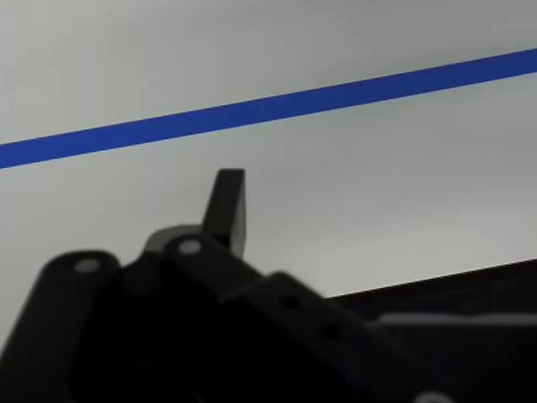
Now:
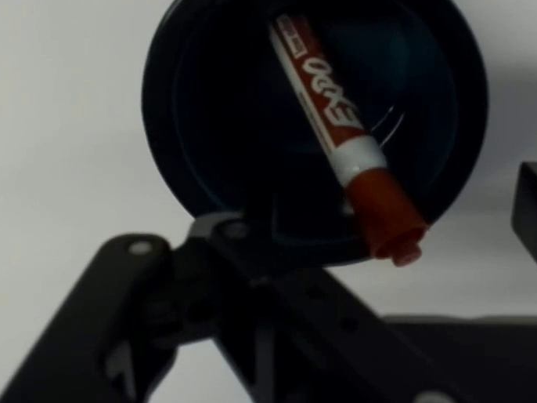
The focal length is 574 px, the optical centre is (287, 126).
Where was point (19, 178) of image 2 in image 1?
out of view
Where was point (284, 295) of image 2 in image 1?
on the gripper
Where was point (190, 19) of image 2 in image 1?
out of view
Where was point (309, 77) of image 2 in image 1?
out of view
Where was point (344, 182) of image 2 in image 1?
out of view
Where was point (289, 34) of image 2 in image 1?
out of view
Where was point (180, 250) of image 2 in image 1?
on the gripper
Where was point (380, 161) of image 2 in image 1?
out of view
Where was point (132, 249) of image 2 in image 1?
on the gripper
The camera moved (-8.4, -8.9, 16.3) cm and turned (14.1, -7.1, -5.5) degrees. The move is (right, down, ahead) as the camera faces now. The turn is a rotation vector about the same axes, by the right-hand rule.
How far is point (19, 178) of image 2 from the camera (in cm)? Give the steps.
In image 1: out of view, so can't triangulate
Depth by eye ≈ 28.3 cm
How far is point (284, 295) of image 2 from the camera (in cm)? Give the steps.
In image 1: it moves with the camera, so can't triangulate
Depth by eye ≈ 9.2 cm
